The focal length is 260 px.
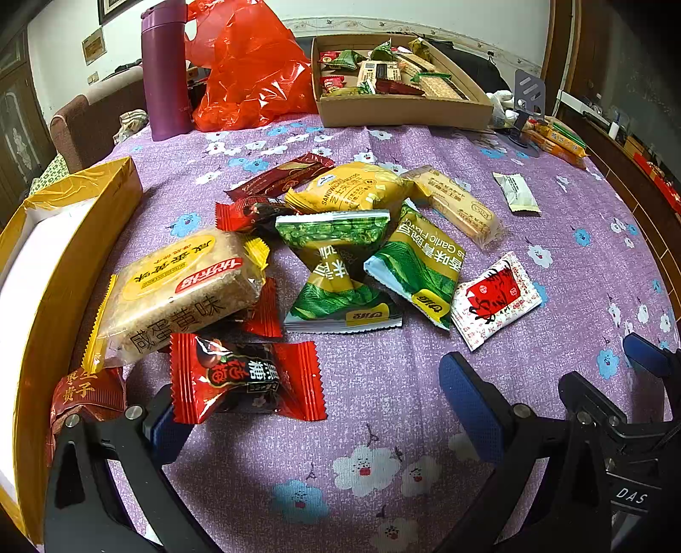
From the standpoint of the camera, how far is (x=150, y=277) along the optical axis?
105 mm

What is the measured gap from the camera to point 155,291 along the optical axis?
0.095 metres

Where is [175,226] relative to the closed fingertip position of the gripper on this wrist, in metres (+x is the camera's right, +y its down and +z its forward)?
(-0.111, -0.073, 0.036)

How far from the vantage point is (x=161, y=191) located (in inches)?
7.73

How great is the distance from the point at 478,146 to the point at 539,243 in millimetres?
148

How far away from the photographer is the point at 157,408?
6.7cm

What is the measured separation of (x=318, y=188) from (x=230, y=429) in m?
0.131

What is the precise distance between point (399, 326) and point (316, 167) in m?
0.136

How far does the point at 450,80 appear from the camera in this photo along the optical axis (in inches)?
10.29

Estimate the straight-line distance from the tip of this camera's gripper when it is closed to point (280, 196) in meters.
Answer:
0.113

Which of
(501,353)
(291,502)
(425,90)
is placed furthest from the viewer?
(425,90)

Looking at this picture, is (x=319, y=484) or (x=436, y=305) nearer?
(x=319, y=484)

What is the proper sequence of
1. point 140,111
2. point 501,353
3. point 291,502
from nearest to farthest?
point 291,502
point 501,353
point 140,111

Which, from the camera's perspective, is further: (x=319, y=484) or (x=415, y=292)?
(x=415, y=292)

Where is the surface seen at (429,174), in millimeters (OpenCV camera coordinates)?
(80, -83, 184)

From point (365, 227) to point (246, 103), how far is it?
0.260 metres

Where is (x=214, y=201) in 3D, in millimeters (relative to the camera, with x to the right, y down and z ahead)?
(-87, -59, 182)

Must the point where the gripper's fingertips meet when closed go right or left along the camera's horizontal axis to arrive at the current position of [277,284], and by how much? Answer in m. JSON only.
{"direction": "left", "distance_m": 0.026}

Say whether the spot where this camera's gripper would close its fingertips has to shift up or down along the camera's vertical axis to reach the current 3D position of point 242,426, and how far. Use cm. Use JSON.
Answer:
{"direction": "down", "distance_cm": 2.7}

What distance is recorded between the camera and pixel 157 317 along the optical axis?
0.087 meters

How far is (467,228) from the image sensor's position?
15.6cm

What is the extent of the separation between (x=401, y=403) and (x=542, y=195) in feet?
0.839

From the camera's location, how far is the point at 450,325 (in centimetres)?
12.1

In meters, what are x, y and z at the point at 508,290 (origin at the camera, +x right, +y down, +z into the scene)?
(0.098, 0.006, 0.119)

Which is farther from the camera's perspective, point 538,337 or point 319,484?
point 538,337

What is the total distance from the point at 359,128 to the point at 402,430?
266 mm

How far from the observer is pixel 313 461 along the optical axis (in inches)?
3.40
